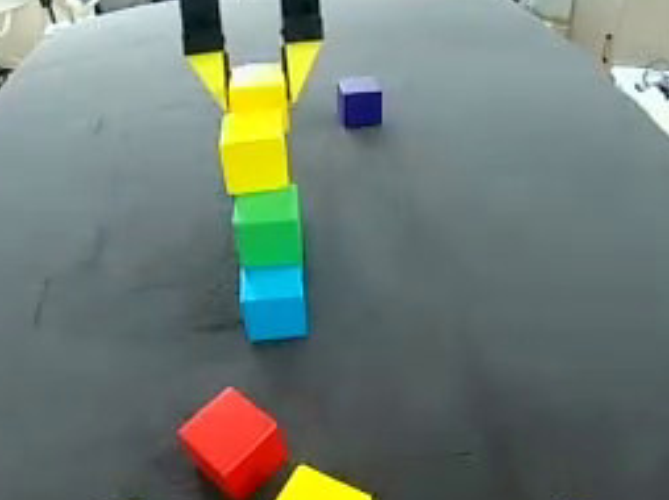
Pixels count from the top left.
Which side of the purple cube at (356,93) is the red cube at (233,440) not on, left or right?

right

Sweeping a sheet leftward across the whole view, which ends up covered first: the purple cube at (356,93) or the red cube at (233,440)?

the purple cube

